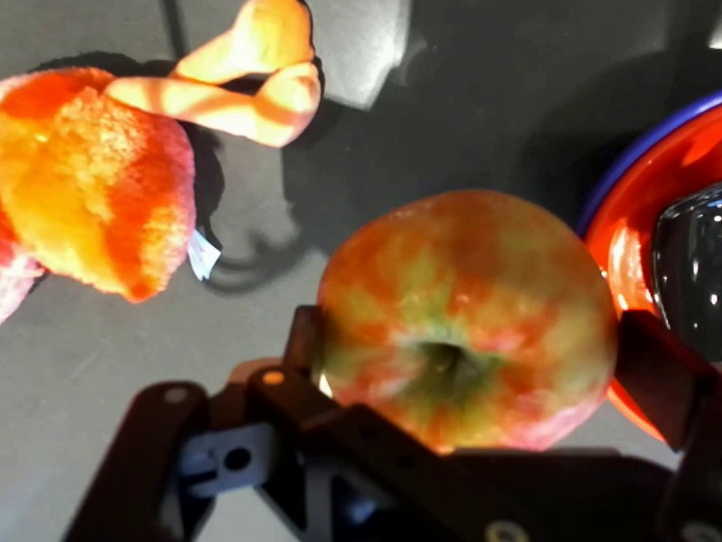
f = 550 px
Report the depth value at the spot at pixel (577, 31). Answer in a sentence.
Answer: The spot at pixel (577, 31) sits 21 centimetres from the camera.
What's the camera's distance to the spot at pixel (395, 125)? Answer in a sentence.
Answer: From the viewpoint of this photo, the spot at pixel (395, 125) is 24 centimetres away.
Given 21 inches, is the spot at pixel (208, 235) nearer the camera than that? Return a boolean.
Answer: true
